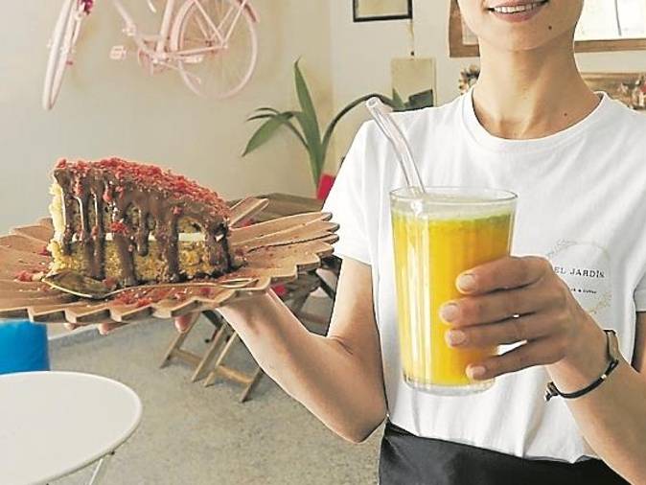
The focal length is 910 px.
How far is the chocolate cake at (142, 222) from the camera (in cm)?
120.4
